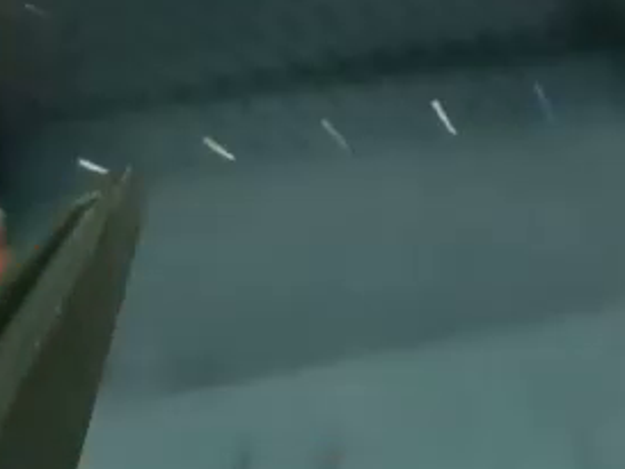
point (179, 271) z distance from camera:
0.400 metres.
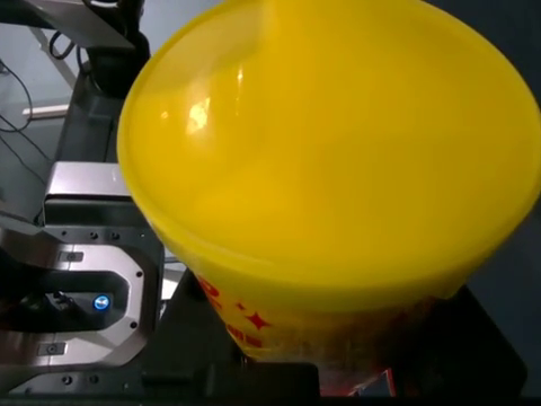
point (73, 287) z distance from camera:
0.476 metres.
